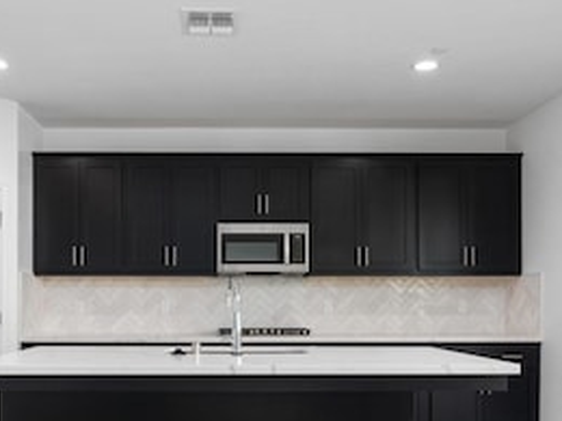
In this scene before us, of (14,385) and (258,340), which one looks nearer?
(14,385)

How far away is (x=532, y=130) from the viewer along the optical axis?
5.76 metres

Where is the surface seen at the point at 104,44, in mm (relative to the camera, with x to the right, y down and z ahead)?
(-1048, -959, 4063)

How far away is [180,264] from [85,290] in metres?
0.92

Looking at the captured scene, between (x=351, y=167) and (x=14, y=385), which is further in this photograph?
(x=351, y=167)

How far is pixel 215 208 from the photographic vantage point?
5.63m

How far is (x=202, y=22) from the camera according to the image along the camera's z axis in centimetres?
378

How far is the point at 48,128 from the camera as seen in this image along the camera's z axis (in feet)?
19.3

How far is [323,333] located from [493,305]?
60.3 inches

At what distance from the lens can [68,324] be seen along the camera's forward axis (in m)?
5.68

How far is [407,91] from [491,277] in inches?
75.2

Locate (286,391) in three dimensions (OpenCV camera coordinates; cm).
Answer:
(2, 78, 282)

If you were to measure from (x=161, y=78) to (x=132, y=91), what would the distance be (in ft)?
1.20

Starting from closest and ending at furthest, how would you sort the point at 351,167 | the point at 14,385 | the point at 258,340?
the point at 14,385 → the point at 258,340 → the point at 351,167

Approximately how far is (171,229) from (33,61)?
180cm

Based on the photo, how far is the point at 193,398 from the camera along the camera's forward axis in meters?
3.03

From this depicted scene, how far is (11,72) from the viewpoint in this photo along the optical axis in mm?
4496

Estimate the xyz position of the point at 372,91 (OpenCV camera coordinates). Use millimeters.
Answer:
(641, -825, 5064)

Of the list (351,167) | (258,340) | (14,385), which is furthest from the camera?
(351,167)

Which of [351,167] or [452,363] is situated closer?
[452,363]

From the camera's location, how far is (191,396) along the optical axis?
303cm

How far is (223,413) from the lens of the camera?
303 centimetres

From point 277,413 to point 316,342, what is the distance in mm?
2130
